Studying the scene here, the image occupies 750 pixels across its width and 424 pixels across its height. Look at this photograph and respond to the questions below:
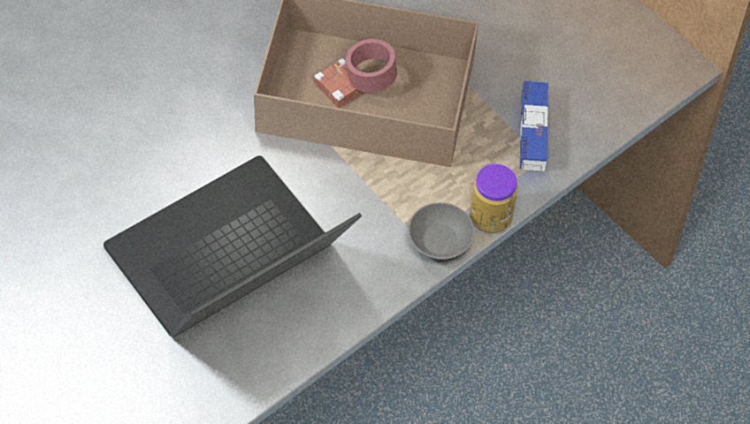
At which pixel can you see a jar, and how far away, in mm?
(493, 198), 3438 mm

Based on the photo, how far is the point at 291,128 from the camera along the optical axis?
360.7cm

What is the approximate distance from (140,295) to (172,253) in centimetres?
10.2

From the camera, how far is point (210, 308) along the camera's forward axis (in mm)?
3277

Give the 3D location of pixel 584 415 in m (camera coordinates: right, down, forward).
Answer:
(0.457, 0.445, 4.168)

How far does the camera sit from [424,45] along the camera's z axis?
3.73 meters

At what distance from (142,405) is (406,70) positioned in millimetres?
872

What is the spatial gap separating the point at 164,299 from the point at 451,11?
0.86 meters

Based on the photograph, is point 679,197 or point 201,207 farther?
point 679,197

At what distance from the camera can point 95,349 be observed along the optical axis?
11.078 ft

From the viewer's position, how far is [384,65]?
3.73 meters

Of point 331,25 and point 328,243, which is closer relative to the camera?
point 328,243

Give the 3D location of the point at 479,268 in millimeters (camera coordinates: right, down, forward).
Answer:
(239, 128, 4363)

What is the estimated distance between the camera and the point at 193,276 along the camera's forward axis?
3.45 meters

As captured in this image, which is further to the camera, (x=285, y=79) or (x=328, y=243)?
(x=285, y=79)

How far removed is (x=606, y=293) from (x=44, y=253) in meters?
1.42

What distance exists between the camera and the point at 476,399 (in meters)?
4.18

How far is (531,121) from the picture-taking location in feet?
11.89
